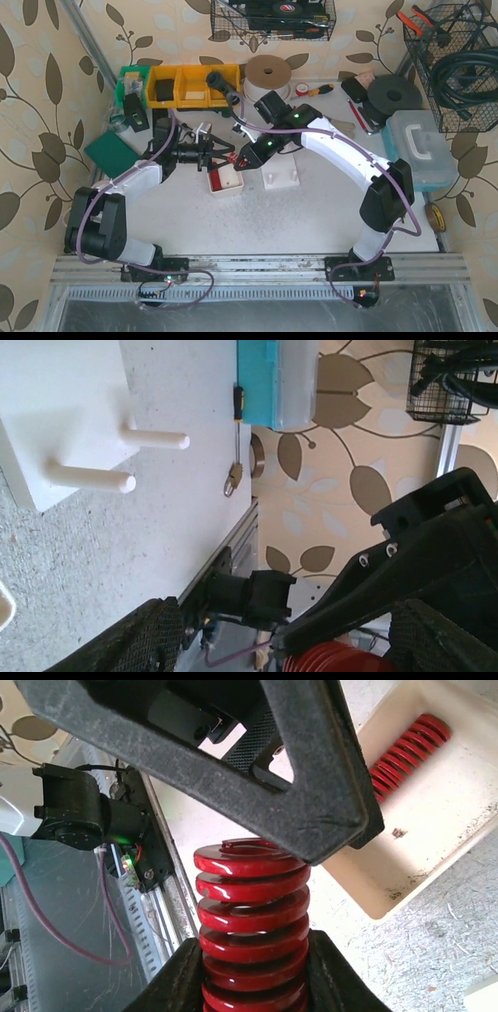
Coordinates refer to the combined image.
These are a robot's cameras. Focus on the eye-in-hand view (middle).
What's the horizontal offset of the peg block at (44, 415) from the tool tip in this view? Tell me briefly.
For the peg block at (44, 415): 16.2 centimeters left.
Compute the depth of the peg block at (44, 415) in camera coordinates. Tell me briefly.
22.3 centimeters.
